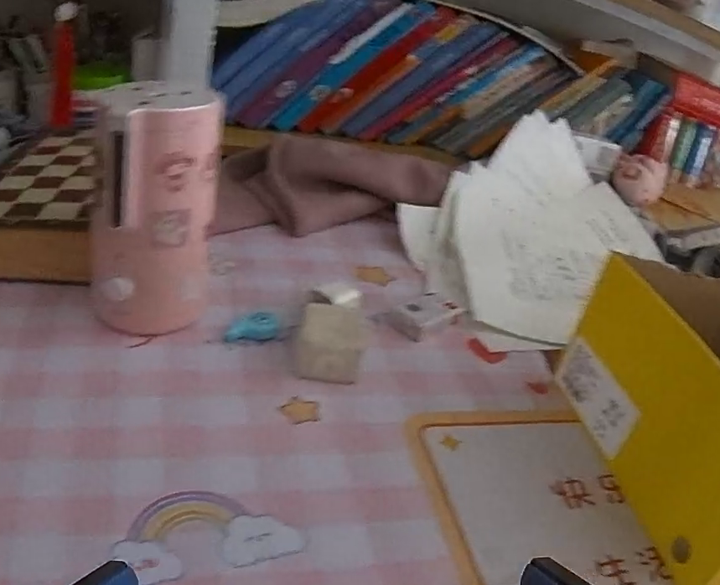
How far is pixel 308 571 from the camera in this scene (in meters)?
0.28

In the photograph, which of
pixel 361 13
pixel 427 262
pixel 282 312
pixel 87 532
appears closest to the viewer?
pixel 87 532

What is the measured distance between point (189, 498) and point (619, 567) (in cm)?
25.4

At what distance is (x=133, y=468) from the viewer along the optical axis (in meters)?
0.32

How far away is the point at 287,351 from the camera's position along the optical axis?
1.434 feet

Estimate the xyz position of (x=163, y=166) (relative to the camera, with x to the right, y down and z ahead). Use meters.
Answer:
(-0.117, -0.080, 0.362)

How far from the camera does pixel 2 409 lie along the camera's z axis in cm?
33.3

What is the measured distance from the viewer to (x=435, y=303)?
1.686 feet

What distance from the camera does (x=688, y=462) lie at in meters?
0.33

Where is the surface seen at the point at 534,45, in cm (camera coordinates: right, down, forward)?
(22.3, -32.7, 74.9)

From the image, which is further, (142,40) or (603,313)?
(142,40)

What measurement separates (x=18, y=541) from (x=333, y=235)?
423 millimetres

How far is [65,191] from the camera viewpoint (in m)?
0.49

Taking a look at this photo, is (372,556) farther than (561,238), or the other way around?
(561,238)

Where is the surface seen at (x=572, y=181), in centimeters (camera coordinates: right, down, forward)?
(26.6, -14.8, 75.7)

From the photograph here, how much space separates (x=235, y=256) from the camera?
21.26 inches

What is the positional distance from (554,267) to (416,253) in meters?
0.16

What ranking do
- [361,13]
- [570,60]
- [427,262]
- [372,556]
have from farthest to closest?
1. [570,60]
2. [361,13]
3. [427,262]
4. [372,556]

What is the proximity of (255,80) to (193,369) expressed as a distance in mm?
434

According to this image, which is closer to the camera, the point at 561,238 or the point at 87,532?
the point at 87,532

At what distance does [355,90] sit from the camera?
29.22 inches

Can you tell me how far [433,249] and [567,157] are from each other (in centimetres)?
27.1

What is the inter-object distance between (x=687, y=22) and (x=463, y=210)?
1.375 ft
